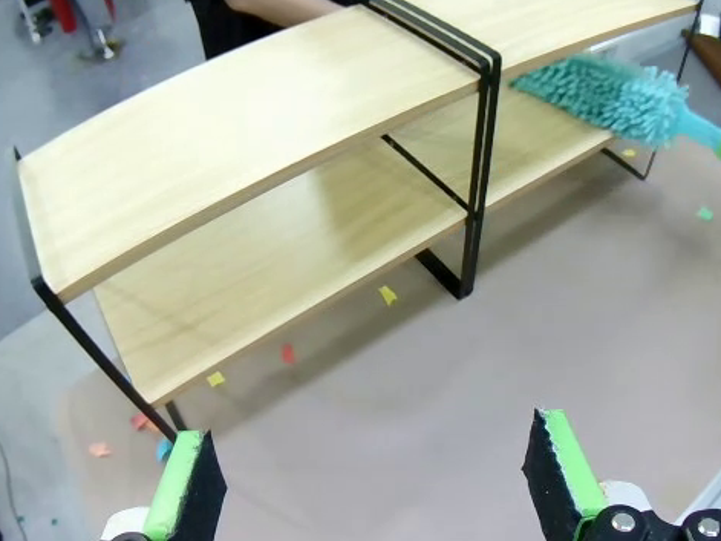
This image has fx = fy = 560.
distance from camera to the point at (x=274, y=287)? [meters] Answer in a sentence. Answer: The z-distance from the camera to the point at (x=274, y=287) is 0.571 m.
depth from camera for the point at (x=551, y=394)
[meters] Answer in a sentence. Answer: The estimated depth of the point at (x=551, y=394) from the camera is 0.641 m.
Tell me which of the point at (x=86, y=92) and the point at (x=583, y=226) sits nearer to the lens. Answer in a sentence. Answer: Between the point at (x=86, y=92) and the point at (x=583, y=226), the one closer to the camera is the point at (x=583, y=226).
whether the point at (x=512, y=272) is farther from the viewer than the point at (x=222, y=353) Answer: yes
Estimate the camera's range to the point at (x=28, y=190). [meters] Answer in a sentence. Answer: The estimated depth of the point at (x=28, y=190) from the camera is 0.429 m.
